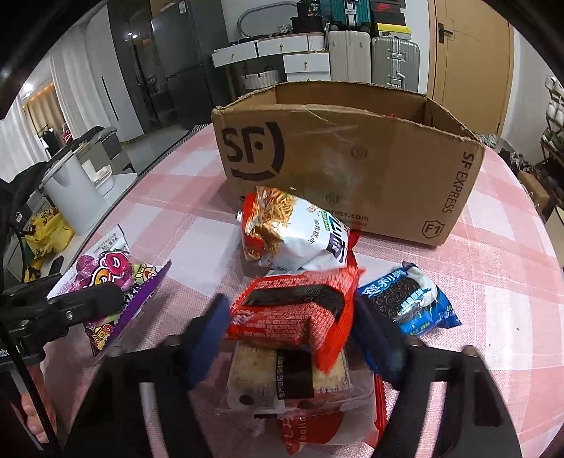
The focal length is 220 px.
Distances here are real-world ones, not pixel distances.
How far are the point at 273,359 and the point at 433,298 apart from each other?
10.6 cm

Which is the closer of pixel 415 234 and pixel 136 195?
pixel 415 234

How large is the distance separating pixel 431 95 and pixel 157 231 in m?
2.972

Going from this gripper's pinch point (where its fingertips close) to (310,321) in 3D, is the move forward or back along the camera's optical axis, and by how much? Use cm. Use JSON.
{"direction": "back", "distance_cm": 4.0}

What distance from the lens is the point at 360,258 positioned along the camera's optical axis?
0.177 metres

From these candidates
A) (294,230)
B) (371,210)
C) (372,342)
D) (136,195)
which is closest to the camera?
(372,342)

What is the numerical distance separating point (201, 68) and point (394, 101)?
2.412 m

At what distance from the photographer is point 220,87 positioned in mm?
1897

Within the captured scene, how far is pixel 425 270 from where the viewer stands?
0.526 ft

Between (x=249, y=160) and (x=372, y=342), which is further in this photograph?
(x=249, y=160)

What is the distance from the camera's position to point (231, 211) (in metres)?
0.239

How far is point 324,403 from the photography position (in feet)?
0.288

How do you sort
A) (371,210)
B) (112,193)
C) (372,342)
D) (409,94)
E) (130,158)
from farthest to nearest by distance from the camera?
(130,158), (112,193), (409,94), (371,210), (372,342)

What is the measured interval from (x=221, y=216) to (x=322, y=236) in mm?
144

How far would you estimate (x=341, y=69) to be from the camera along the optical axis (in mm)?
1436

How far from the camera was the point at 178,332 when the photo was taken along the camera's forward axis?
0.496ft

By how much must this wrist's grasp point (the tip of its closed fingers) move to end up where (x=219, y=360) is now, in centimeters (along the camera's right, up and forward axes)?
(-5.3, -4.8, 0.5)

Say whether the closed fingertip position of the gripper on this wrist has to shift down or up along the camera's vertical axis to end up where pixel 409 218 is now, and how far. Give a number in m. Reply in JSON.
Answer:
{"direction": "up", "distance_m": 0.056}

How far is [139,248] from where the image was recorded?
0.721 feet

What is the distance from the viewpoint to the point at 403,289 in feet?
0.420

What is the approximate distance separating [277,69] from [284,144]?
7.526 feet

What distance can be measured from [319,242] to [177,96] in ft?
9.598

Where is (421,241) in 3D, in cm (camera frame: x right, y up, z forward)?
(11.0, 0.2, 16.0)

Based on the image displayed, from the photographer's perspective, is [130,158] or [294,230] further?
[130,158]

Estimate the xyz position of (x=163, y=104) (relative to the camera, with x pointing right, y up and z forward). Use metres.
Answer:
(-1.807, 1.971, 2.187)

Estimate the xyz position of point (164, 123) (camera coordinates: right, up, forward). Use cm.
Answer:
(-189.6, 179.0, 244.1)

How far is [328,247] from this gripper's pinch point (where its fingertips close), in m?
0.040
